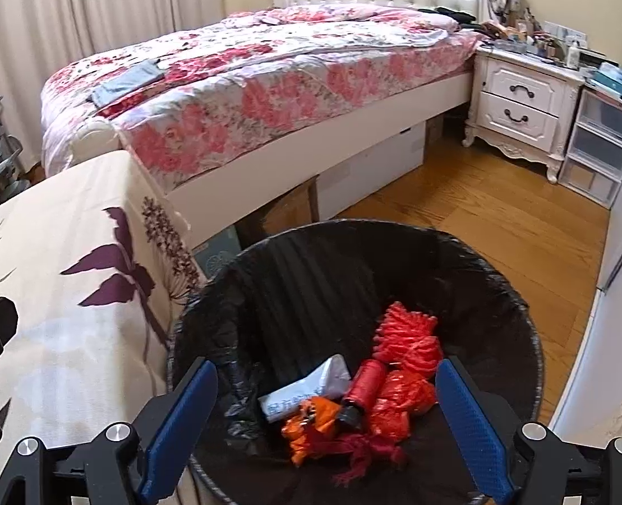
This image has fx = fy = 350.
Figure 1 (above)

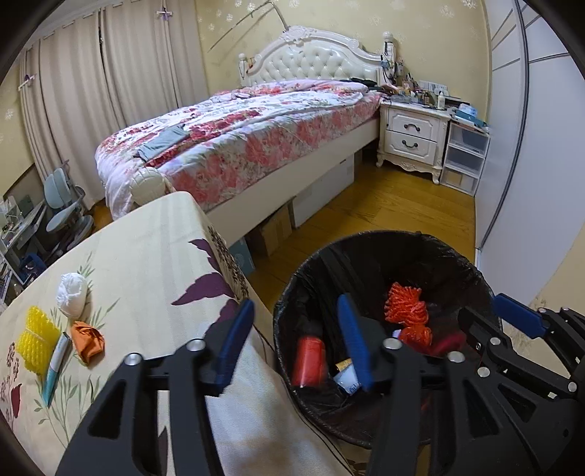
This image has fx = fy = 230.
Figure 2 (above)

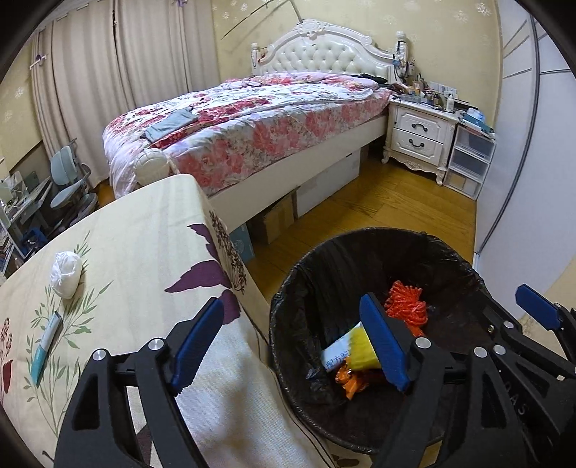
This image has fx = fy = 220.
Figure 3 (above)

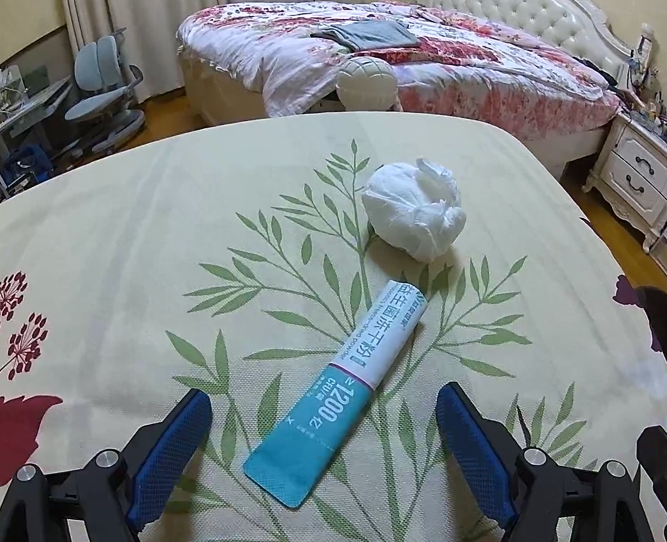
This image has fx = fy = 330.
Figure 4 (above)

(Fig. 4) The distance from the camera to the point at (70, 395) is 0.10 metres.
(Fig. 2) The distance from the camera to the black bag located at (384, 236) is 0.30 metres.
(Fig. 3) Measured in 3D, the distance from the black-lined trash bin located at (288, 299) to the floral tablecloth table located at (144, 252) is 0.16 metres.
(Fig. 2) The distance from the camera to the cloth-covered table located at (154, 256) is 0.21 metres.
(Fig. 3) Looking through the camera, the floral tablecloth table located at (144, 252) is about 0.19 metres away.
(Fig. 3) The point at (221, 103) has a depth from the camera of 0.75 metres.
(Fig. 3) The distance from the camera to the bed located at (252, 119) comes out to 0.63 metres.
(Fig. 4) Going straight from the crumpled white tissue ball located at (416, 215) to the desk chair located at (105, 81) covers 2.47 metres.
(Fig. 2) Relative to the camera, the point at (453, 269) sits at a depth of 0.26 metres.
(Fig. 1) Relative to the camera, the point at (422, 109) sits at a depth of 1.28 metres.
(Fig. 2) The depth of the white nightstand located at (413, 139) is 1.34 metres.
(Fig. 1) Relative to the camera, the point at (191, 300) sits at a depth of 0.26 metres.
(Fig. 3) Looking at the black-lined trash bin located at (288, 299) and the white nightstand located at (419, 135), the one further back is the white nightstand.
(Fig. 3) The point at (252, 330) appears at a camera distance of 0.16 metres.
